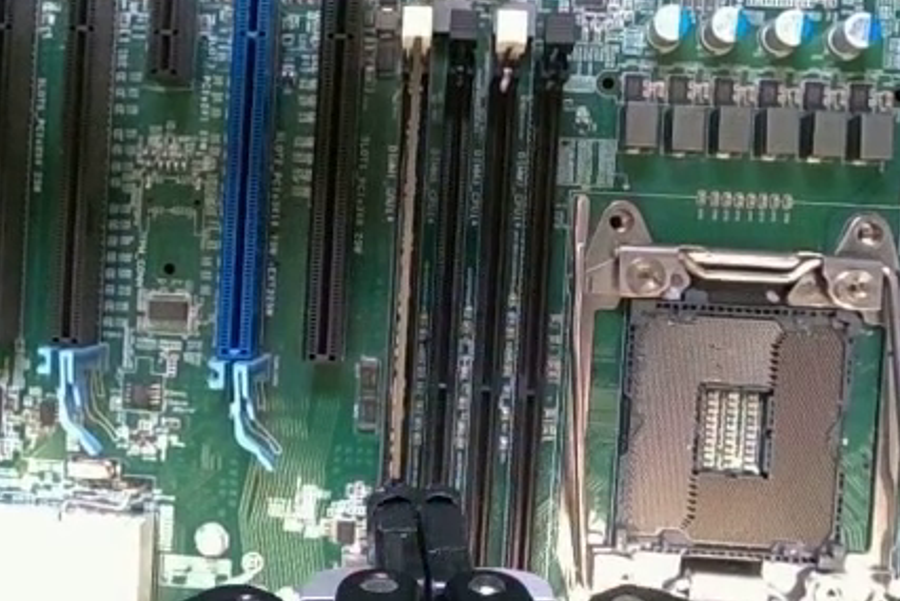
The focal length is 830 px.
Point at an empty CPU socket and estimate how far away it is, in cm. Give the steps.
Position in the image: (738, 401)
Opposite edges: (725, 551), (741, 309)
Apparent span = √((741 − 725)² + (551 − 309)²) = 243 px
Real span ≈ 5.6 cm
Depth = focal length × real span ÷ apparent span = 830 × 5.6 ÷ 243 = 19.1 cm
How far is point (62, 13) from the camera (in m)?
0.21
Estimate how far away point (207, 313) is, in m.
0.20
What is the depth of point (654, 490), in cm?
19.2
